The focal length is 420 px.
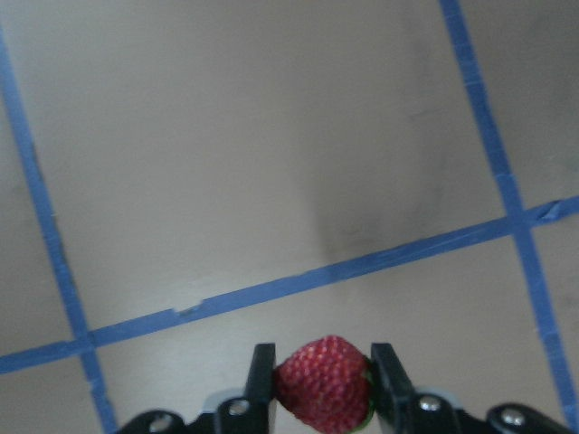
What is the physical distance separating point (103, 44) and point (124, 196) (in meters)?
0.083

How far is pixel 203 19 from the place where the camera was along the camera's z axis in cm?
22.4

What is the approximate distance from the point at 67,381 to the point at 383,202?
20.0 cm

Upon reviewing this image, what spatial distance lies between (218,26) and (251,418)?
0.195 metres

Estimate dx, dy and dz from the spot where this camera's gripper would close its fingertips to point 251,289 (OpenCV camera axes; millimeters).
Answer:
(-33, -19, 67)

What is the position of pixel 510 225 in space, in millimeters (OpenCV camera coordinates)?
(116, 4, 221)

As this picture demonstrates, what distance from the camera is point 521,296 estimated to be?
222 mm

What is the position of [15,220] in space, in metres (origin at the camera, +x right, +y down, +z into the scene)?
(-0.152, 0.001, 0.231)

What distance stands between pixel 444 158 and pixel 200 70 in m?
0.138

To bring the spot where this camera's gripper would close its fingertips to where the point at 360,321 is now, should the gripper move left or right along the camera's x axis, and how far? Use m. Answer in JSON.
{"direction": "right", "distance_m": 0.025}

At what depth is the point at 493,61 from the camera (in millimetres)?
219

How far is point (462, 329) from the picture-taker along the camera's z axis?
0.224 meters

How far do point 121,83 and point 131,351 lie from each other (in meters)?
0.146

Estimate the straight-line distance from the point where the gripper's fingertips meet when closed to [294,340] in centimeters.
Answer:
6.8

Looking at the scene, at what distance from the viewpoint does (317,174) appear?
224 millimetres

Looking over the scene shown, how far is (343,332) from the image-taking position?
0.226m

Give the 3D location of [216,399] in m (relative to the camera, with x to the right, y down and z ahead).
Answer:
(-0.040, 0.098, 0.227)

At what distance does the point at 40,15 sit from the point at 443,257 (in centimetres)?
25.4

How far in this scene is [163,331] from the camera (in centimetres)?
23.0

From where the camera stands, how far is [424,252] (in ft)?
0.733

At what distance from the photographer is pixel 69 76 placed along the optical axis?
228mm

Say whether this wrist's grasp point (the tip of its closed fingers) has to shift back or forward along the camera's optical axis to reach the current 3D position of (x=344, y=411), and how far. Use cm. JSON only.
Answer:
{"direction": "back", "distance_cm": 1.9}
